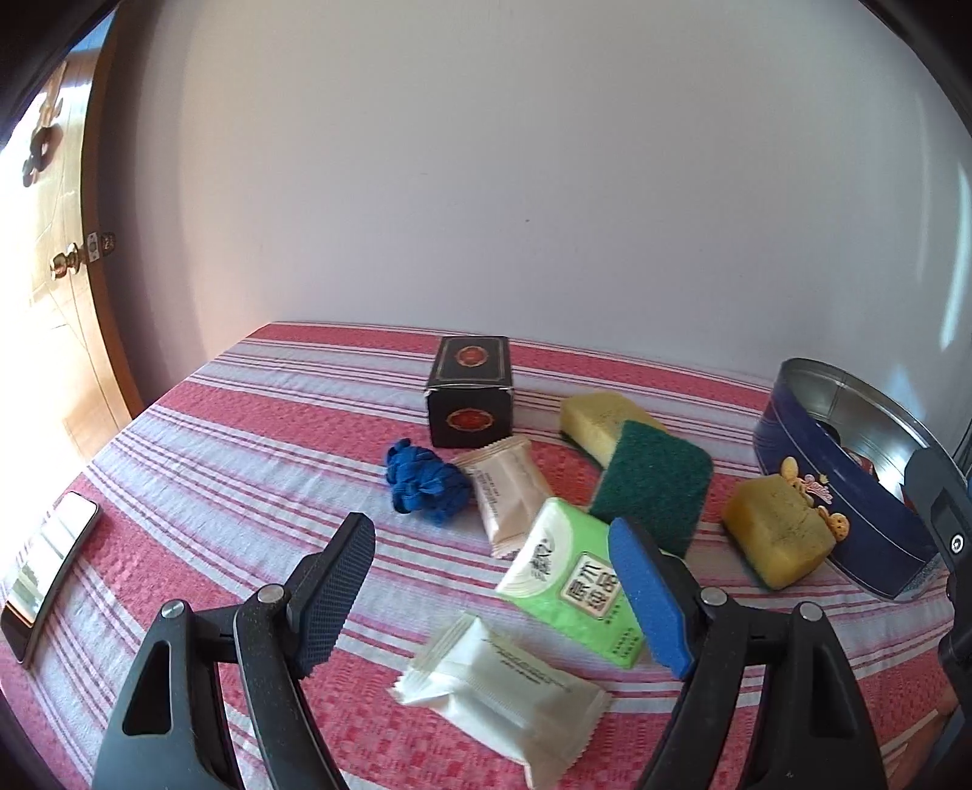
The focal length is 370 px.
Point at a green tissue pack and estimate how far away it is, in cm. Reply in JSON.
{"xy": [571, 578], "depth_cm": 13.5}
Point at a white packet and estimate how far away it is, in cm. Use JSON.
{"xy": [505, 686], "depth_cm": 10.8}
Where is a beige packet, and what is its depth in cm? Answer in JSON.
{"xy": [511, 492], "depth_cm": 19.3}
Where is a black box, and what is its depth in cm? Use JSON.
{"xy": [469, 396], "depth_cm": 23.1}
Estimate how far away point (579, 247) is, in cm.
36.2
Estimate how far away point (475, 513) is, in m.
0.20
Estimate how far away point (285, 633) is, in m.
0.06
